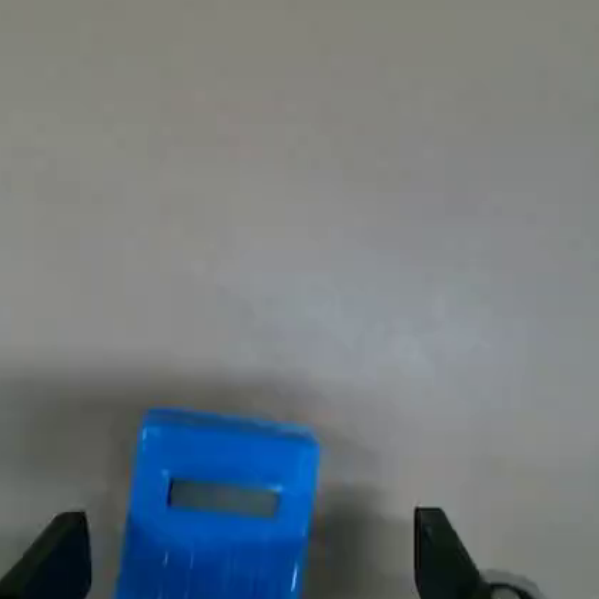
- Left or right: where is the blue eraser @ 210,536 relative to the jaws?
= left
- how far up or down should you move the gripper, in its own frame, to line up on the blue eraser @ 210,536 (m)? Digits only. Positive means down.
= +0.002
